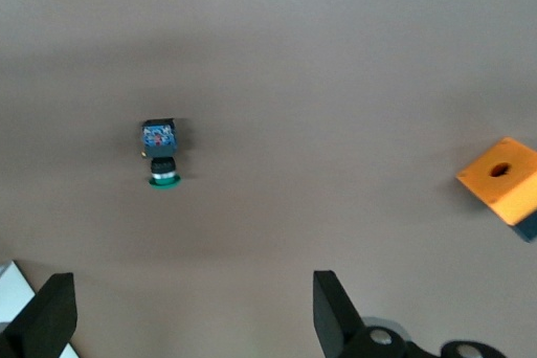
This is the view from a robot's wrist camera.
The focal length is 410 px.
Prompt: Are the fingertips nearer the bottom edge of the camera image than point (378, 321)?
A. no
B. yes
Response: A.

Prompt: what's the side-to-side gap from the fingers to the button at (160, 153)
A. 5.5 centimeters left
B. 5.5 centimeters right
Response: A.

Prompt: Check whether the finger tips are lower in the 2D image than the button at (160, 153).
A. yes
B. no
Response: A.

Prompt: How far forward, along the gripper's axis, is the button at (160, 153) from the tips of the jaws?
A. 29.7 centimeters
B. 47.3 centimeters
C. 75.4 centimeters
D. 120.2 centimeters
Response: A.

